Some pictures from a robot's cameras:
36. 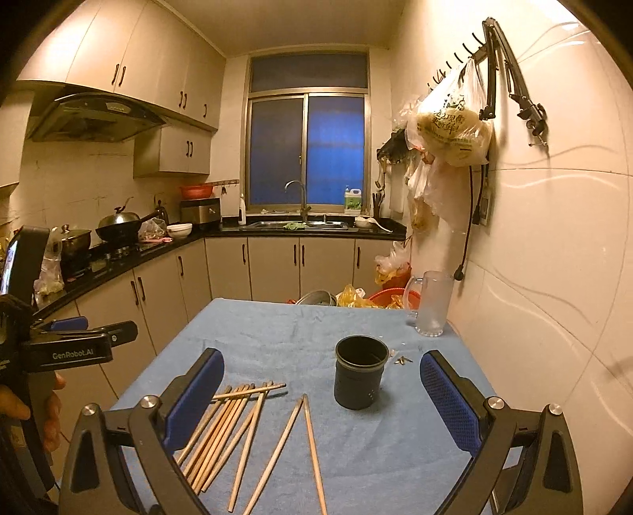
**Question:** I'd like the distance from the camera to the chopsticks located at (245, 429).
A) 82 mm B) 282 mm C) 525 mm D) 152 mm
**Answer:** B) 282 mm

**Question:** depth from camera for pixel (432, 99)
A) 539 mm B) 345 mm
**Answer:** A) 539 mm

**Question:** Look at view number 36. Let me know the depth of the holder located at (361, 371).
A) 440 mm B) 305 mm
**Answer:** B) 305 mm

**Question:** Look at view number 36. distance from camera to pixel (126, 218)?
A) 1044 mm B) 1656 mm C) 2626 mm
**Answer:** A) 1044 mm

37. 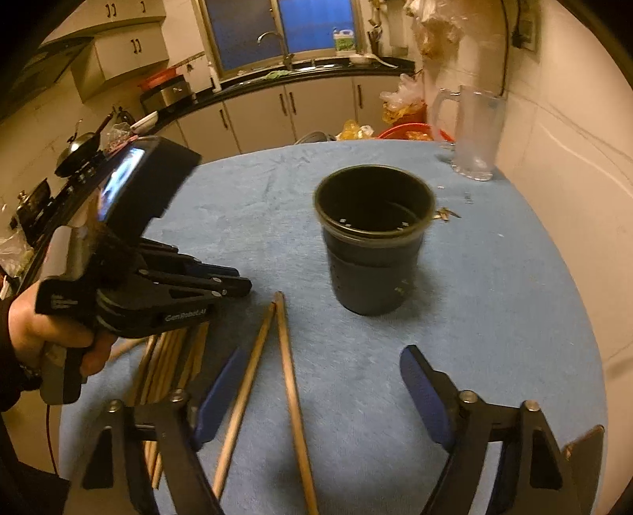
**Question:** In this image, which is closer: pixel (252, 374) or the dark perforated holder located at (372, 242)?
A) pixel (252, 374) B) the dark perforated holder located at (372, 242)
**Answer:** B) the dark perforated holder located at (372, 242)

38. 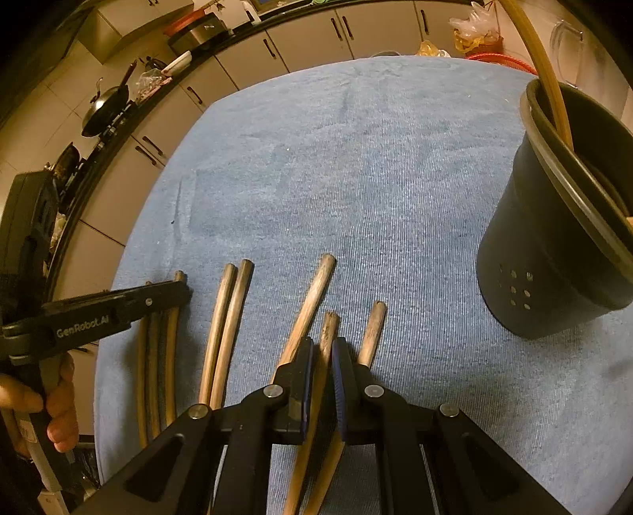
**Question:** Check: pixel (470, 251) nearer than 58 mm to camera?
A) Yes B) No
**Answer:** B) No

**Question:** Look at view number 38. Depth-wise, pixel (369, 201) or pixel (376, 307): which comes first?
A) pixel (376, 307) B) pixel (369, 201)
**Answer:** A) pixel (376, 307)

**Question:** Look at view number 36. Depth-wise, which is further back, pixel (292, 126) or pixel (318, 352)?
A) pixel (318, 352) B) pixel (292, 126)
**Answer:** B) pixel (292, 126)

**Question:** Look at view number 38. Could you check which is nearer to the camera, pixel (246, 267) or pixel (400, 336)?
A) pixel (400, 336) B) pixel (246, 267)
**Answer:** A) pixel (400, 336)

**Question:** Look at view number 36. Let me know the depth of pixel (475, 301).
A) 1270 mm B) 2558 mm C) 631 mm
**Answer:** C) 631 mm

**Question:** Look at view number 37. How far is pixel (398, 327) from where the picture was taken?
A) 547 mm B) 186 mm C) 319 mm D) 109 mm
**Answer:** B) 186 mm

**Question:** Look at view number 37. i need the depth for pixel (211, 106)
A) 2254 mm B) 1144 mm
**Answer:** B) 1144 mm

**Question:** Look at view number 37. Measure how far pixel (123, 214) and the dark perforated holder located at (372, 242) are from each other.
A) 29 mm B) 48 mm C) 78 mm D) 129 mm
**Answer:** D) 129 mm

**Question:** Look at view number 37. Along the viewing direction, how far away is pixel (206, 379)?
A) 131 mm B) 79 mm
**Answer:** B) 79 mm

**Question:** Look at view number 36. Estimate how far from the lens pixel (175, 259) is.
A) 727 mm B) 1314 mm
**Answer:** B) 1314 mm

